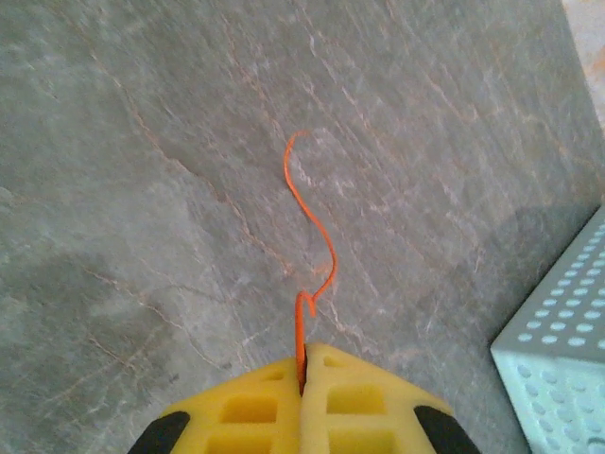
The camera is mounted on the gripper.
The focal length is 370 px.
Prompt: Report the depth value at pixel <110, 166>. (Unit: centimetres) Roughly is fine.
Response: 16

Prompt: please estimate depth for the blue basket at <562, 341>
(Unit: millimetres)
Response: 233

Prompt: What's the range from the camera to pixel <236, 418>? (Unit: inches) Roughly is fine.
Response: 3

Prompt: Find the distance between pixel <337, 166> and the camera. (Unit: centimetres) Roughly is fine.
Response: 22

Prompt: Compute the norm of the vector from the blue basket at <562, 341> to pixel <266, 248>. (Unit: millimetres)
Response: 199

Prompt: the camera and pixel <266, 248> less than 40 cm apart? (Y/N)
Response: Y

